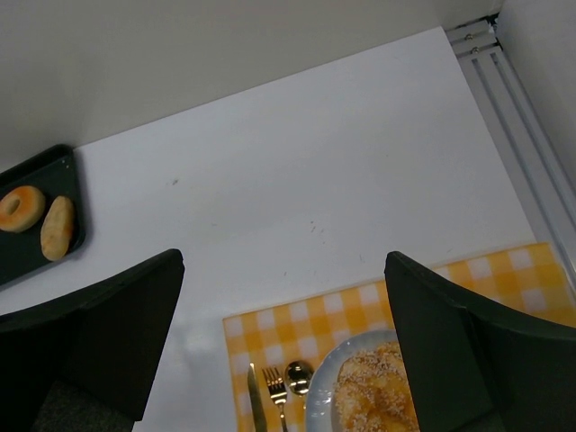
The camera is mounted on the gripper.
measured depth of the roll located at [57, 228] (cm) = 62
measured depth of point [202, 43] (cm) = 54
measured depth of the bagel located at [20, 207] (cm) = 67
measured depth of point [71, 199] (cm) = 67
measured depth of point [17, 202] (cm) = 67
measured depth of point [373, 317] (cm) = 48
